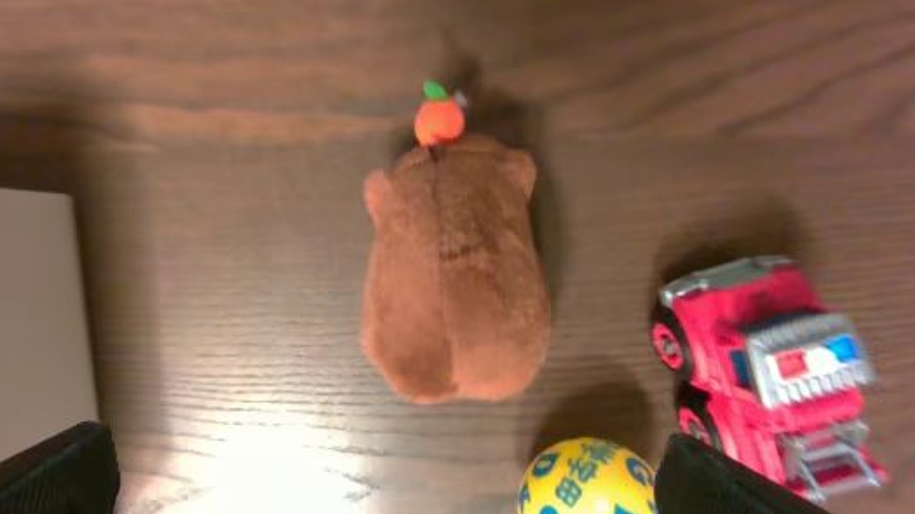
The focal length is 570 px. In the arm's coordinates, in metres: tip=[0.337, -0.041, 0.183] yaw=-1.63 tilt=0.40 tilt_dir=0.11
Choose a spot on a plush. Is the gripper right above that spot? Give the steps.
Plush: pixel (455, 331)
Going straight down, the gripper lands at: (403, 346)
Error right in the image ~ 0.021 m
Error up in the image ~ 0.006 m
Image right, in the arm's axes = (cos(yaw), sin(yaw)) = (cos(-1.63), sin(-1.63)) = (-0.059, -0.998)
Image up, in the arm's axes = (-sin(yaw), cos(yaw)) = (0.998, -0.059)
Move = error right * image right + error up * image up = 0.021 * (-0.059, -0.998) + 0.006 * (0.998, -0.059) = (0.005, -0.021) m
Goal = tip + move = (0.337, -0.041) + (0.005, -0.021) = (0.342, -0.062) m
Distance to move = sqrt(0.005**2 + (-0.021)**2) = 0.022 m
Lined up (within 0.02 m)? 0.022 >= 0.02, so no
